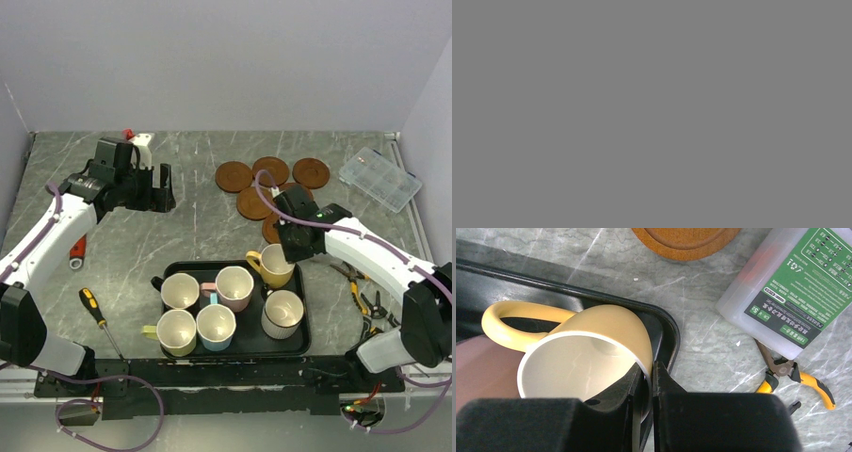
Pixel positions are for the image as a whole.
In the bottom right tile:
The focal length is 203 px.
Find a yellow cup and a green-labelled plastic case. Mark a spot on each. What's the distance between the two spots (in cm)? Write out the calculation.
Yellow cup: pixel (610, 326), depth ≈ 12.2 cm
Green-labelled plastic case: pixel (792, 289), depth ≈ 16.2 cm
Difference in the image plane ≈ 14.1 cm
Depth difference = 16.2 - 12.2 = 4.0 cm
Straight-line distance = √(difference in the image plane² + depth difference²) = √(14.1² + 4.0²) = 14.7 cm
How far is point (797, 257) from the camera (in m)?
0.152
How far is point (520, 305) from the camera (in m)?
0.141
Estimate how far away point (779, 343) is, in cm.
18.5
